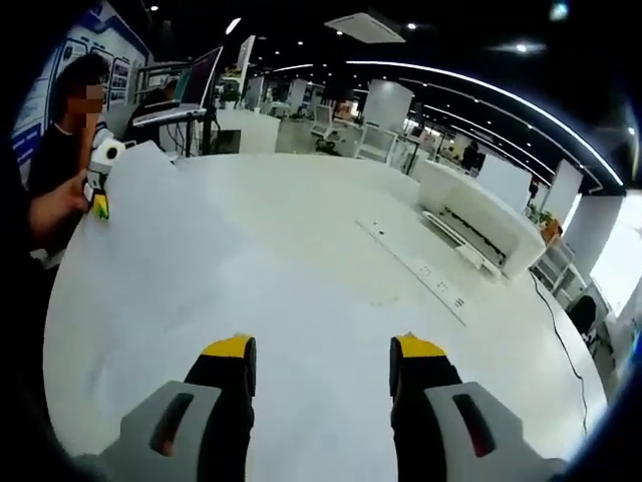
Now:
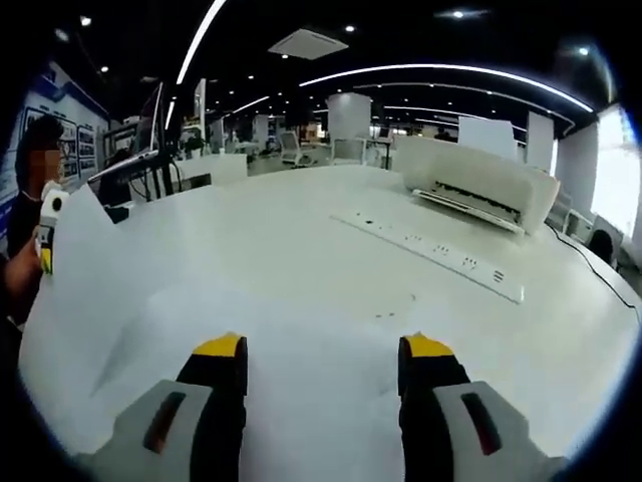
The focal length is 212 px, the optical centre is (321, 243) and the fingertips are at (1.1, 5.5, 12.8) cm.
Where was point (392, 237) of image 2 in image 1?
[394, 249]
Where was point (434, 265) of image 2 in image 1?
[417, 280]
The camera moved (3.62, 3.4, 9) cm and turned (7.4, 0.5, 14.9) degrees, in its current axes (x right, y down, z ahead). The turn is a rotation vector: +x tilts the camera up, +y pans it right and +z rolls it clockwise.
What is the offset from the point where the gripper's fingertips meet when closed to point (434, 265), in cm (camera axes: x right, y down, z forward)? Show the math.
Match in image 1: (417, 280)
Lens distortion: small
Corrected for the turn = (417, 280) rotated by (-7.4, -0.5, -14.9) degrees = (427, 282)
Shift in y = 282 − 265 = 17 px
Pixels from centre = 282 − 243 = 39 px
Depth = (focal length × move down − pixels from centre × move ahead) ÷ shift = (212 × 3.4 − 39 × 9) ÷ 17 = (720.8 − 351) ÷ 17 = 369.8 ÷ 17 = 21.8 cm
Right of the camera ≈ 13.0 cm
Down from the camera ≈ 2.5 cm
From the fingertips = (right, down, depth) − fingertips = (13.0, 2.5, 21.8) − (1.1, 5.5, 12.8) = (11.9, -3.0, 9.0) cm
Between the fingers? no
